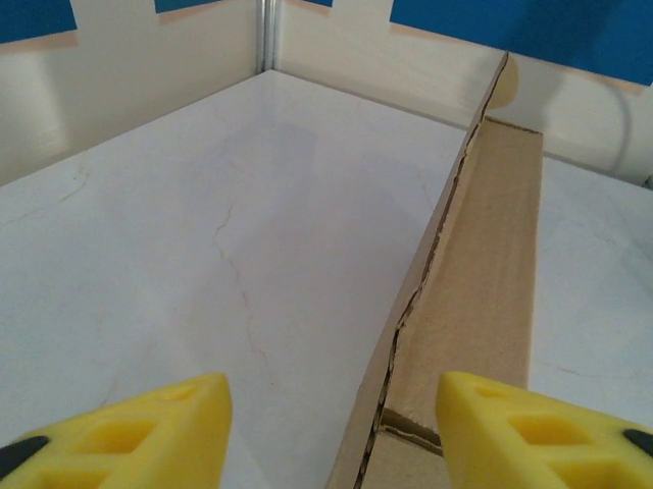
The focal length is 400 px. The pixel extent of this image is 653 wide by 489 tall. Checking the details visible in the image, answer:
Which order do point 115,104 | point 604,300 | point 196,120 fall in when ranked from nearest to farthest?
1. point 604,300
2. point 115,104
3. point 196,120

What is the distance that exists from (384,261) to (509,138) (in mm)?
170

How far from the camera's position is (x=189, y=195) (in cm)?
45.8

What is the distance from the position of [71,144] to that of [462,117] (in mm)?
623

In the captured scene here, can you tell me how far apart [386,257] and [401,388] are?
290mm

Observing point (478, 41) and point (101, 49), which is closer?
point (101, 49)

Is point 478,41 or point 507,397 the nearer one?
point 507,397

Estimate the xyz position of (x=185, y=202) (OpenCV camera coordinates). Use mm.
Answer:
(-158, -47, 447)

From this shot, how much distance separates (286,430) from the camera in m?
0.273

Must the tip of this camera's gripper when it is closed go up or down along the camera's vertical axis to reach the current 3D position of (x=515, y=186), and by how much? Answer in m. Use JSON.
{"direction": "up", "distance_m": 0.070}

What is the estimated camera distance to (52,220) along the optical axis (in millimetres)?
399

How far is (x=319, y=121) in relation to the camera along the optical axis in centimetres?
64.4

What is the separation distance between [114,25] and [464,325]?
556mm

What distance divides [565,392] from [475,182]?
205 millimetres

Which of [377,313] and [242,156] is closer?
[377,313]

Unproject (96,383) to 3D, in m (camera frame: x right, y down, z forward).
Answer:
(-0.163, 0.099, 0.281)

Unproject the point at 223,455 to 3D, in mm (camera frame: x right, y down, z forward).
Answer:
(-24, 48, 91)

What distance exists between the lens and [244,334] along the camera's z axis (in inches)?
12.86

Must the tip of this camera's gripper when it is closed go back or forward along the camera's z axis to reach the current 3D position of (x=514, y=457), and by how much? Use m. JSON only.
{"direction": "back", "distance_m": 0.036}

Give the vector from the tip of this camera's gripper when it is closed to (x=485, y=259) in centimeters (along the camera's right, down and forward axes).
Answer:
(7.3, -2.8, 9.6)

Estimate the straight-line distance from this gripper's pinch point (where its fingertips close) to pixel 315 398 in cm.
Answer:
21.5

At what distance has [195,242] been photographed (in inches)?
15.75

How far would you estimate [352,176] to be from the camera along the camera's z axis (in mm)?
530

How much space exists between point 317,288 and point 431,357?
0.233m

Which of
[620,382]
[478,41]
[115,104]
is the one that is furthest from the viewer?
[478,41]

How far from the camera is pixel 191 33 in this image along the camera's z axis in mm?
616

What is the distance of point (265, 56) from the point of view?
804 mm
